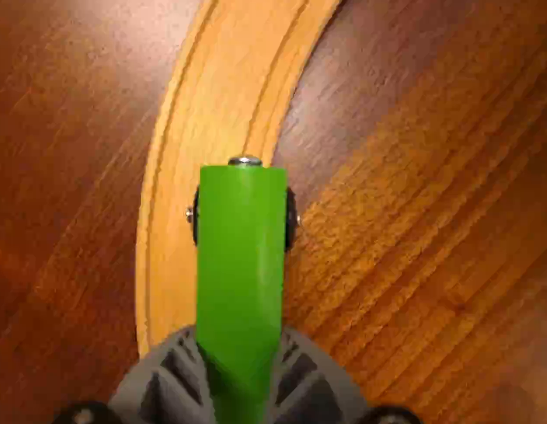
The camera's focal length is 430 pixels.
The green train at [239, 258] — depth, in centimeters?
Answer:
11.3 centimeters
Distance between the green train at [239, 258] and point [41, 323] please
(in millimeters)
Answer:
89 millimeters
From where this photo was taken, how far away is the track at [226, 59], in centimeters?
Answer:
13.6 centimeters
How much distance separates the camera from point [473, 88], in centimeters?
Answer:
15.1 centimeters
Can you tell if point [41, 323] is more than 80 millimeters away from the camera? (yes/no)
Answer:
Yes
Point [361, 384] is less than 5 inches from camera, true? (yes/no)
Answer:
No
